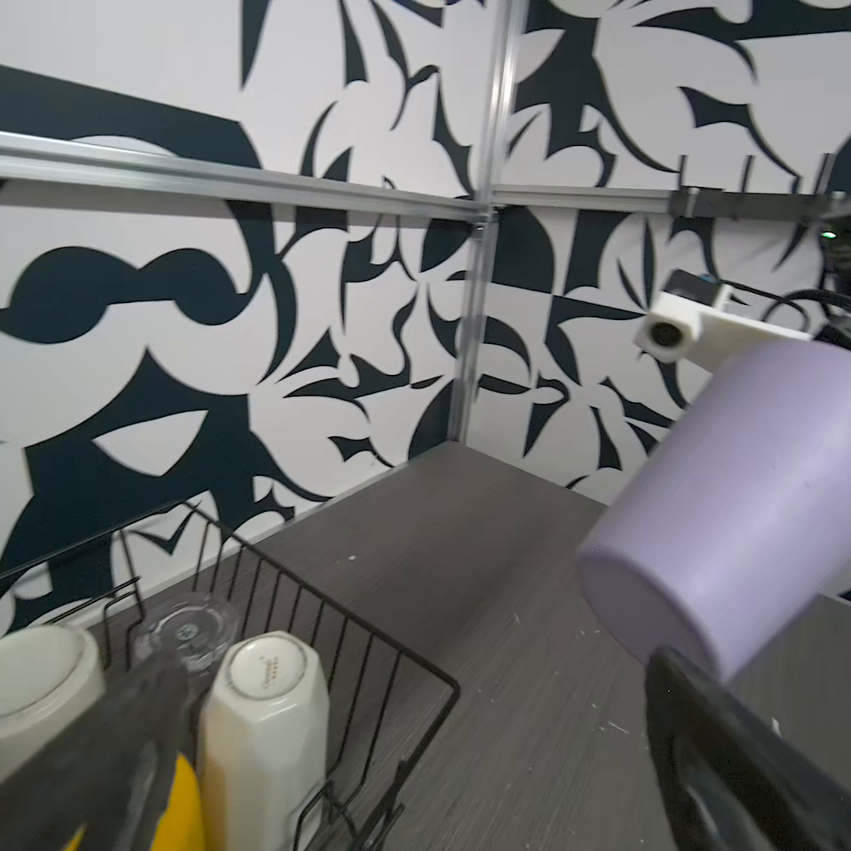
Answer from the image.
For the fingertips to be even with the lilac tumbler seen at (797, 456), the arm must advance 0.082 metres.
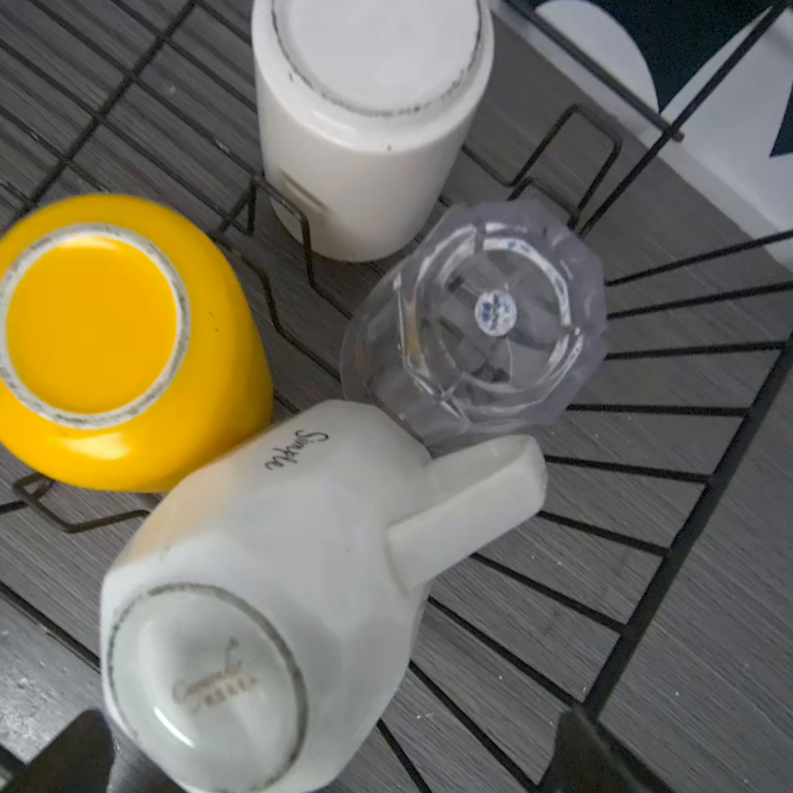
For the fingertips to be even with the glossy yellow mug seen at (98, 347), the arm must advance 0.063 metres.
